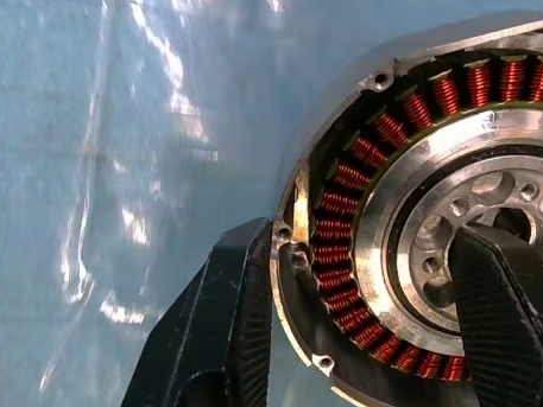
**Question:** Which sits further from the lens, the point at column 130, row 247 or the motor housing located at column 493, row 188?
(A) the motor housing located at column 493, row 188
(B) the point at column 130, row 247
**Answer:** B

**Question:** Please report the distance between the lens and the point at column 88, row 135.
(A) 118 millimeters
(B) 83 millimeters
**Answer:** A

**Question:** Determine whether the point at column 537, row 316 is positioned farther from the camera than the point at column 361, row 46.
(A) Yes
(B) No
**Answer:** B

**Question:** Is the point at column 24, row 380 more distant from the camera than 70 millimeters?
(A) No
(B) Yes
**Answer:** B

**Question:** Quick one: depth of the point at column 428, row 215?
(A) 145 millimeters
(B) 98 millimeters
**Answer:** B

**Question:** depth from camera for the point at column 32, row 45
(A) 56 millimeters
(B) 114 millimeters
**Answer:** B

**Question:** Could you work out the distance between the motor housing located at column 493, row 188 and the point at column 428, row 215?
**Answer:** 15 millimeters

